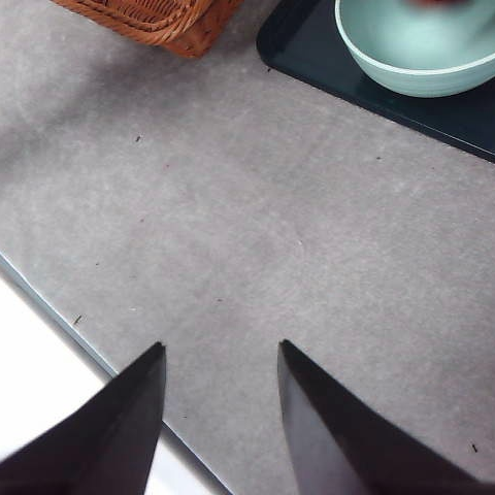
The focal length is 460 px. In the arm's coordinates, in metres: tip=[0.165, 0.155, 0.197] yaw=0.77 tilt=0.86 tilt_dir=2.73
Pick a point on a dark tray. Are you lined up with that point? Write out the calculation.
Dark tray: at (492, 121)
Going straight down, the gripper lands at: (340, 408)
Offset right in the picture ≈ 0.108 m
Offset up in the picture ≈ 0.165 m
Picture right, in the arm's axes = (cos(yaw), sin(yaw)) = (cos(0.77), sin(0.77)) = (0.718, 0.696)
Picture up, in the arm's axes = (-sin(yaw), cos(yaw)) = (-0.696, 0.718)
Move = offset right × picture right + offset up × picture up = 0.108 × (0.718, 0.696) + 0.165 × (-0.696, 0.718) = (-0.037, 0.194) m
Target = tip + move = (0.165, 0.155) + (-0.037, 0.194) = (0.128, 0.349) m
Length of the move = √((-0.037)² + 0.194²) = 0.197 m
Lined up (within 0.02 m)? 0.197 ≥ 0.02, so no
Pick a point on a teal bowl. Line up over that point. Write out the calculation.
Teal bowl: at (441, 48)
Going straight down, the gripper lands at: (340, 408)
Offset right in the picture ≈ 0.090 m
Offset up in the picture ≈ 0.226 m
Picture right, in the arm's axes = (cos(yaw), sin(yaw)) = (cos(0.77), sin(0.77)) = (0.718, 0.696)
Picture up, in the arm's axes = (-sin(yaw), cos(yaw)) = (-0.696, 0.718)
Move = offset right × picture right + offset up × picture up = 0.090 × (0.718, 0.696) + 0.226 × (-0.696, 0.718) = (-0.093, 0.225) m
Target = tip + move = (0.165, 0.155) + (-0.093, 0.225) = (0.072, 0.380) m
Length of the move = √((-0.093)² + 0.225²) = 0.243 m
Lined up to begin with (within 0.02 m)? 0.243 ≥ 0.02, so no
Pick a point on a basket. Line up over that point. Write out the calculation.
Basket: at (185, 26)
Going straight down, the gripper lands at: (340, 408)
Offset right in the picture ≈ -0.073 m
Offset up in the picture ≈ 0.253 m
Picture right, in the arm's axes = (cos(yaw), sin(yaw)) = (cos(0.77), sin(0.77)) = (0.718, 0.696)
Picture up, in the arm's axes = (-sin(yaw), cos(yaw)) = (-0.696, 0.718)
Move = offset right × picture right + offset up × picture up = -0.073 × (0.718, 0.696) + 0.253 × (-0.696, 0.718) = (-0.229, 0.131) m
Target = tip + move = (0.165, 0.155) + (-0.229, 0.131) = (-0.064, 0.286) m
Length of the move = √((-0.229)² + 0.131²) = 0.264 m
Lined up to begin with (within 0.02 m)? 0.264 ≥ 0.02, so no
